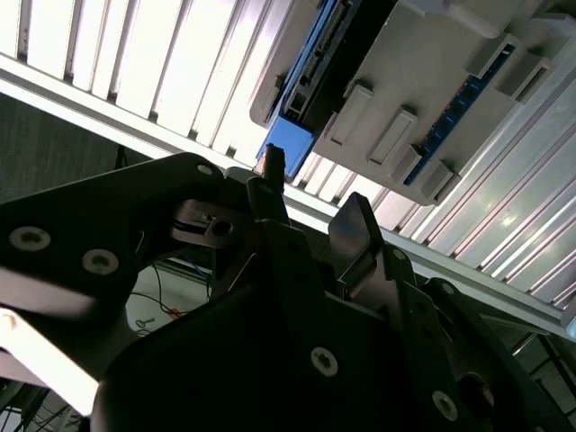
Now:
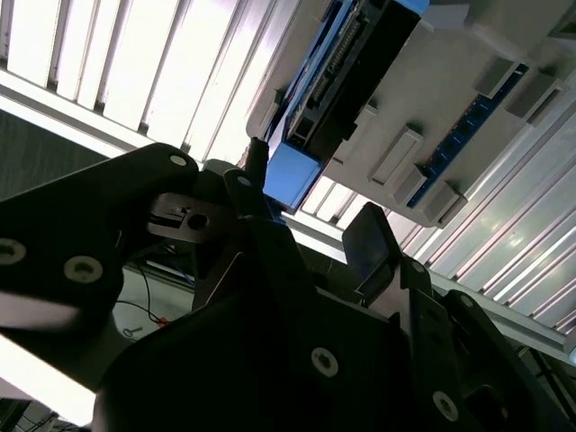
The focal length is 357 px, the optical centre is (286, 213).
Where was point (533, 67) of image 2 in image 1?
[521, 47]
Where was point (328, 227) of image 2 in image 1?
[329, 207]
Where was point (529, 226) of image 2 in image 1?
[523, 204]
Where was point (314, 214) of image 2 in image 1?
[316, 195]
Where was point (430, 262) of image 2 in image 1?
[429, 240]
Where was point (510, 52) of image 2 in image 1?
[484, 29]
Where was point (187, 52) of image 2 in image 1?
[193, 42]
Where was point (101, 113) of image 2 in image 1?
[114, 103]
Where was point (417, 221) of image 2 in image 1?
[414, 200]
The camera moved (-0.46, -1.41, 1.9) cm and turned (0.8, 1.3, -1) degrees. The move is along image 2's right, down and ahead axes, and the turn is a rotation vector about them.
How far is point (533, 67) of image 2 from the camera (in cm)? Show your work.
Same point in image 1: (521, 47)
Lens distortion: small
With the camera's turn undone = (521, 47) rotated by (-0.8, -1.3, 1) degrees = (511, 59)
Disparity in x = 511 − 533 = -22 px
Pixels from centre = 511 − 286 = 225 px
Depth = (focal length × move right − pixels from centre × move ahead) / disparity = (357 × (-0.46) − 225 × 1.9) / (-22) = (-164.22 − 427.5) / (-22) = -591.72 / (-22) = 26.9 cm
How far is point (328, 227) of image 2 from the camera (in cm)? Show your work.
Same point in image 1: (329, 207)
Lens distortion: small
With the camera's turn undone = (329, 207) rotated by (-0.8, -1.3, 1) degrees = (321, 213)
Disparity in y = 213 − 227 = -14 px
Pixels from centre = 213 − 213 = 0 px
Depth = (focal length × move down − pixels from centre × move ahead) / disparity = (357 × (-1.41) − 0 × 1.9) / (-14) = (-503.37 − 0) / (-14) = -503.37 / (-14) = 36.0 cm
